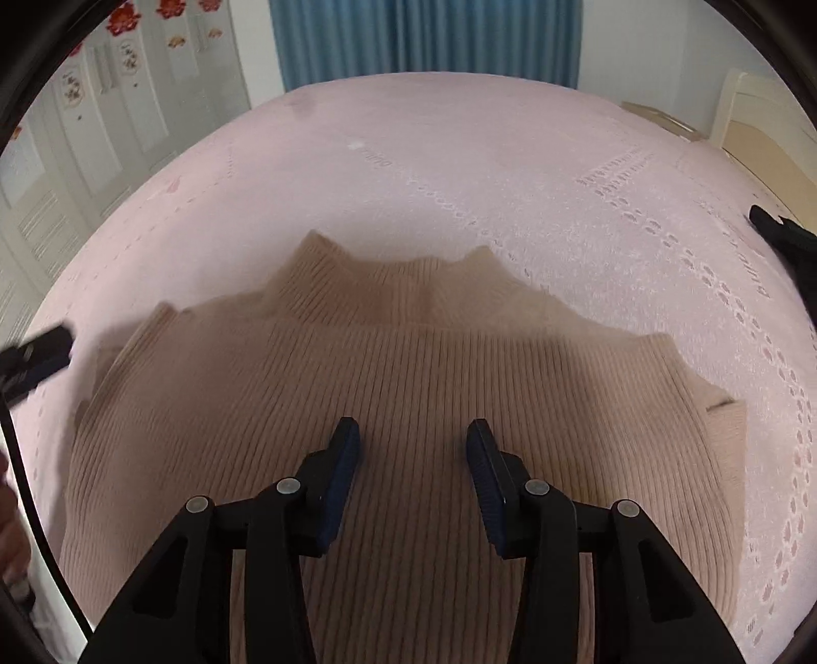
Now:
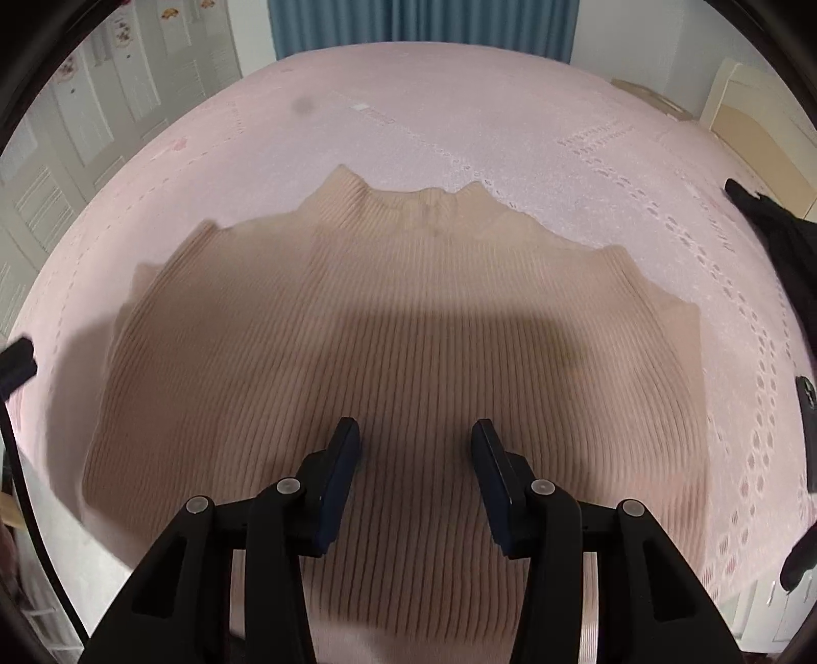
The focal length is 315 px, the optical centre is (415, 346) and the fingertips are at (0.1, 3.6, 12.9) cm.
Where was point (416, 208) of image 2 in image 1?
[407, 286]
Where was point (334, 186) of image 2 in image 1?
[309, 261]
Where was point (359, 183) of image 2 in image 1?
[338, 253]
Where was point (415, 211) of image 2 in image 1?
[407, 291]
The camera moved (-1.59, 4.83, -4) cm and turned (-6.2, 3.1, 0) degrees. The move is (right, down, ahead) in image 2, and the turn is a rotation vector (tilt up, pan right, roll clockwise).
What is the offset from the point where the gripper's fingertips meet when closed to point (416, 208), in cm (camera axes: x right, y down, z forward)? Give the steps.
Match in image 1: (407, 286)
Lens distortion: too large to triangulate
Estimated depth ~ 21.1 cm
Right of the camera ~ 0.1 cm
Down from the camera ~ -9.9 cm
Offset = (right, down, depth) - fingertips = (0.1, -9.9, 21.1) - (0.1, 3.6, 12.9) = (0.0, -13.5, 8.2) cm
Between the fingers? no
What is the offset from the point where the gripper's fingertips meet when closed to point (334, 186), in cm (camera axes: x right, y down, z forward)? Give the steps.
Match in image 1: (309, 261)
Lens distortion: large, but it has little effect on this depth
With the camera's turn undone = (309, 261) rotated by (6.2, -3.1, 0) degrees = (285, 221)
Parallax in x = 285 - 334 = -49 px
Pixels from centre = 285 - 415 = -130 px
Depth = (focal length * move right - pixels from centre * move ahead) / parallax = (315 * (-1.59) - (-130) * (-4)) / (-49) = (-500.85 - 520) / (-49) = -1020.85 / (-49) = 20.8 cm
Right of the camera ~ -6.0 cm
Down from the camera ~ -12.0 cm
Offset = (right, down, depth) - fingertips = (-6.0, -12.0, 20.8) - (0.1, 3.6, 12.9) = (-6.1, -15.6, 7.9) cm
Between the fingers? no
